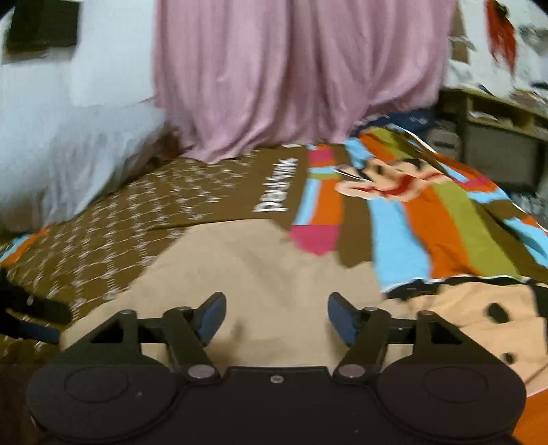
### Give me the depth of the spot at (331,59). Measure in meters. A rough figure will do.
1.04 m.

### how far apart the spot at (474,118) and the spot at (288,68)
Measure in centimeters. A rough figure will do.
92 cm.

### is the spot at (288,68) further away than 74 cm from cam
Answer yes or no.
Yes.

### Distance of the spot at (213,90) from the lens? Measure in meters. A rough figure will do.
1.09 m.

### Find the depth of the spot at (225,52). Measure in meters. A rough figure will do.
0.94 m.

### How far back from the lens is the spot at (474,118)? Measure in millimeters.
828 mm.

